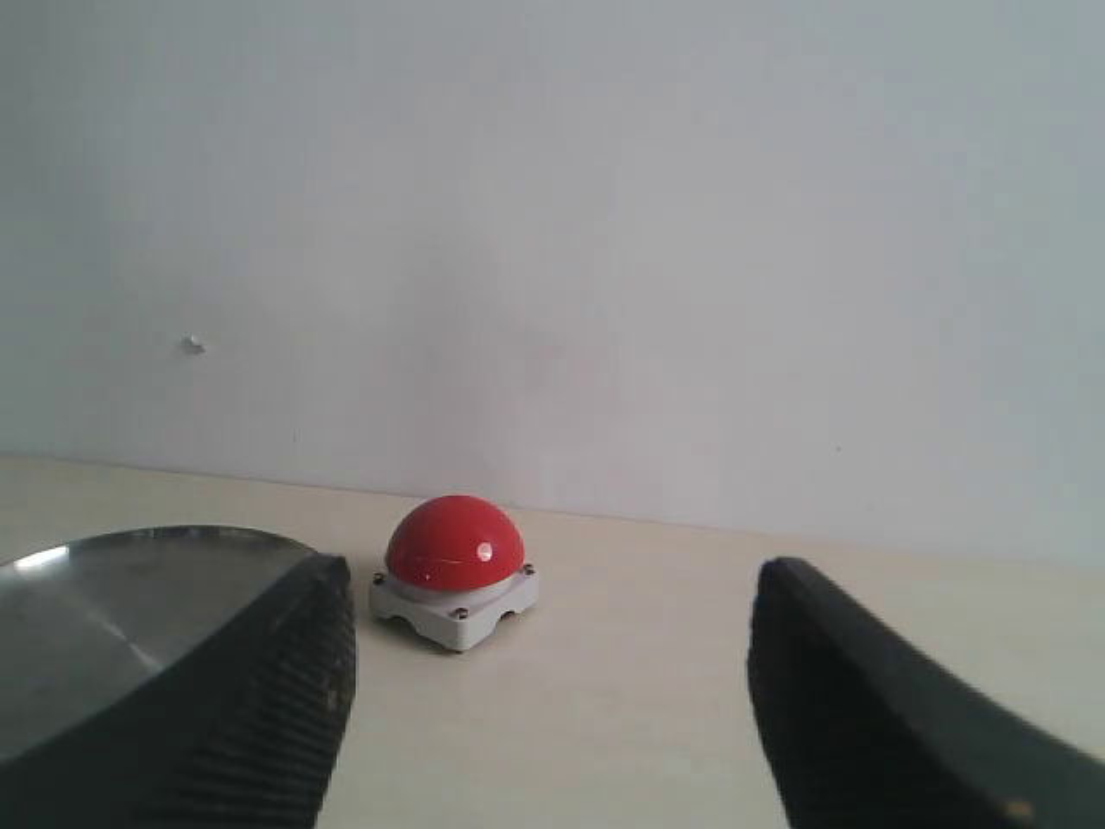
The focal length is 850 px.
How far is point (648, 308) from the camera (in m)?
0.657
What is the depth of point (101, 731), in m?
0.074
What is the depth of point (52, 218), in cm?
73.6
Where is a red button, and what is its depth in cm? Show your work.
Position in the image: (454, 543)
Opposite edges: (389, 543), (522, 543)
Size in the image = 522 - 389 = 133 px
Real size ≈ 8.5 cm
Depth = focal length × real size / size in the image = 850 × 8.5 / 133 = 54.3 cm
